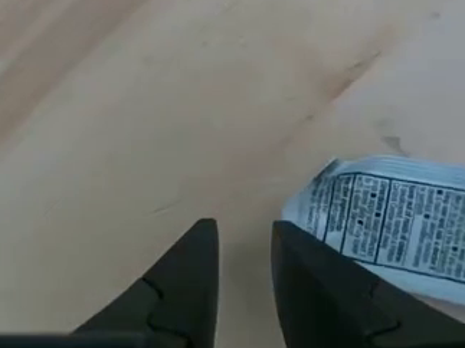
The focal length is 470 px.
What depth does the camera see the loose packet seen at (431, 233) at? Answer in mm. 110 millimeters
side-to-side offset of the loose packet seen at (431, 233) from fingertips
Answer in mm. Right by 43 millimeters
